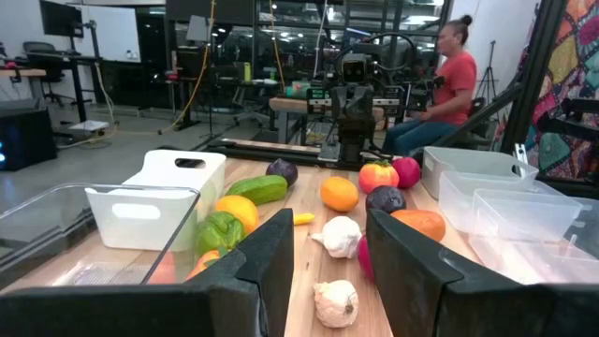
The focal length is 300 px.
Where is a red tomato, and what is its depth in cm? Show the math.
Position in the image: (379, 174)
Edge pixels: (358, 180), (395, 171)
Span in the image = sqrt((395 - 358)^2 + (180 - 171)^2) = 38 px
True span ≈ 7.5 cm
Depth = focal length * true span / span in the image = 300 * 7.5 / 38 = 59.2 cm
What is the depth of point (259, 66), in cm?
399.9
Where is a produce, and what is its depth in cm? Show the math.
Position in the image: (335, 295)
Edge pixels: (316, 305), (358, 302)
Span in the image = sqrt((358 - 316)^2 + (305 - 302)^2) = 42 px
True span ≈ 4.2 cm
Depth = focal length * true span / span in the image = 300 * 4.2 / 42 = 30.0 cm
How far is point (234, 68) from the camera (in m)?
3.83
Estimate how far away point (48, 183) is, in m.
2.65
